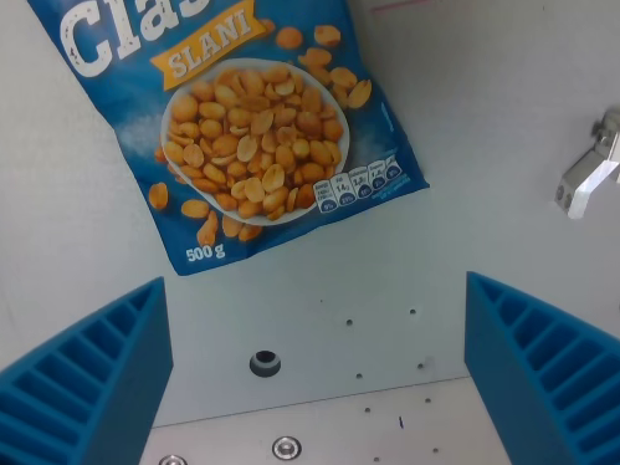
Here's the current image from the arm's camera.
Q1. Point (26, 131) is how far from the camera in cm? Roughly is fine.
A1. 38 cm from the camera.

Q2. Depth of the grey table @ (505, 82) from the viewer in cm? Roughly is fine.
A2. About 38 cm.

Q3. Let me know the depth of point (593, 294). Use cm. Roughly is fine.
A3. 43 cm from the camera.

Q4. Estimate depth: point (316, 107). Use cm. Roughly is fine.
A4. 35 cm or so.

Q5. what's the gap in depth from point (273, 158) to point (403, 299)
Use cm. Roughly is fine.
A5. Point (403, 299) is 6 cm farther back.

Q6. Could you estimate how far point (573, 275) is from the camera in cm? Roughly is fine.
A6. The camera is 42 cm from point (573, 275).

